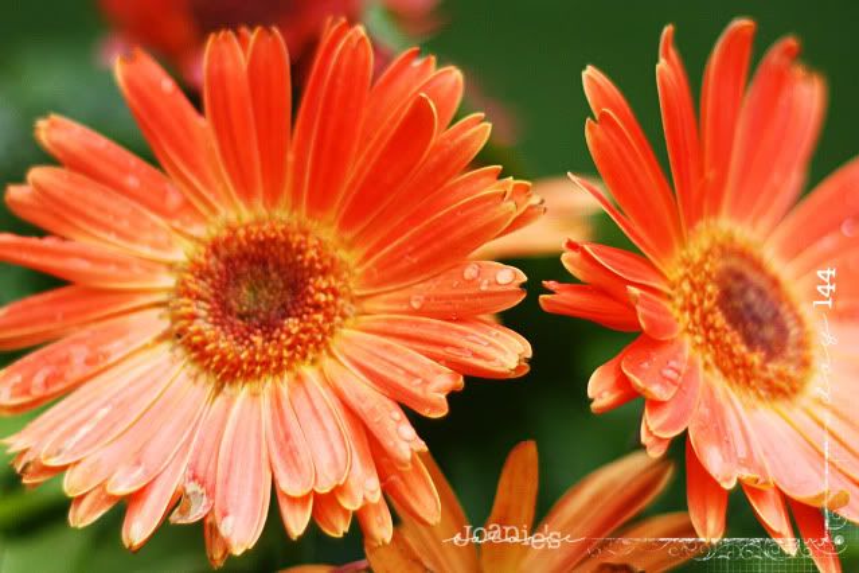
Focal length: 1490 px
Check whether the yellow pollen ring at pixel (260, 300) measures more than 1.3 cm from side to side. yes
What is the distance between the camera and the yellow pollen ring at pixel (260, 300), in centimeters? Use a full sentence. The range from the camera to the yellow pollen ring at pixel (260, 300) is 24.7 cm.
